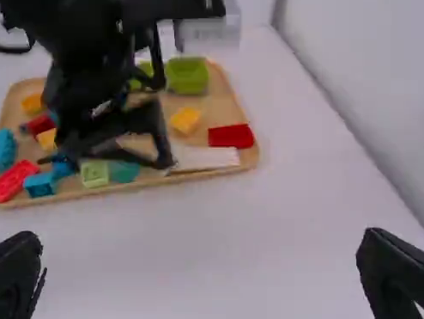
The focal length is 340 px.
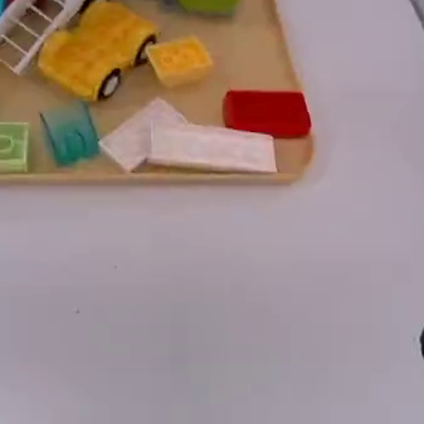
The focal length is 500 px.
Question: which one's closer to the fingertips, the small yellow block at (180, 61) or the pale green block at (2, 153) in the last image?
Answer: the pale green block

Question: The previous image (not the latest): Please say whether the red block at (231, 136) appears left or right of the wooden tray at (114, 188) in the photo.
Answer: right

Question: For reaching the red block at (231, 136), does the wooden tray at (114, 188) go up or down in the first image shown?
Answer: up

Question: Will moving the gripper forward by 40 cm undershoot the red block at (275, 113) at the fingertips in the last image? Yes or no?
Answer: no

